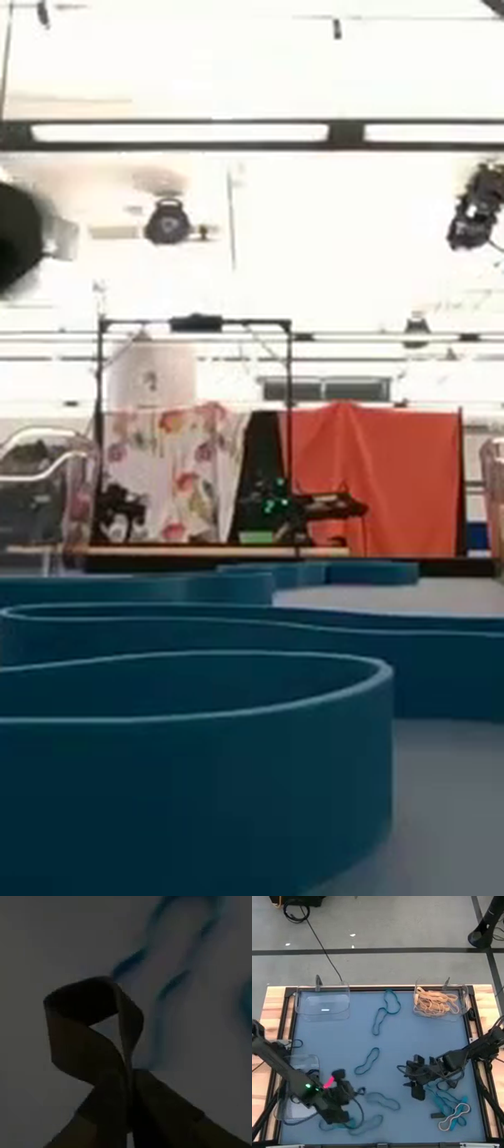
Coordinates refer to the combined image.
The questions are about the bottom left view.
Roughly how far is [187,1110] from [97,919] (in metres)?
0.21

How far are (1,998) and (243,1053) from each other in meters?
0.16

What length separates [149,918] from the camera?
26.6 cm

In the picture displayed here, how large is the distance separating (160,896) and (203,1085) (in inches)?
5.77

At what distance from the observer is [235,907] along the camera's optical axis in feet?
0.88

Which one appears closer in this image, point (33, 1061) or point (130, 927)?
point (33, 1061)

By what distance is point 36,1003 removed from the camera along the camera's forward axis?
0.24 metres

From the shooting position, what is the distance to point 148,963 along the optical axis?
0.25 metres

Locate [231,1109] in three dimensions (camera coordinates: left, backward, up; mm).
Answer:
(-61, -213, -51)

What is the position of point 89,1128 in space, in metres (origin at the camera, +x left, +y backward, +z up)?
(0.007, -0.068, -0.020)

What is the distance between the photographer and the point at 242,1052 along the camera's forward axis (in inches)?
8.90

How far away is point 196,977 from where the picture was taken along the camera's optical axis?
0.812 feet

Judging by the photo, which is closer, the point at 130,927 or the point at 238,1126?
the point at 238,1126

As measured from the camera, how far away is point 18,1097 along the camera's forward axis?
0.21 meters

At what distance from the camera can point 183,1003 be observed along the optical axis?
0.786 ft

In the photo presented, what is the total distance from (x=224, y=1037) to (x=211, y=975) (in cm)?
4.5

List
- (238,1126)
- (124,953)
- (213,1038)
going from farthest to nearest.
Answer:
(124,953)
(213,1038)
(238,1126)
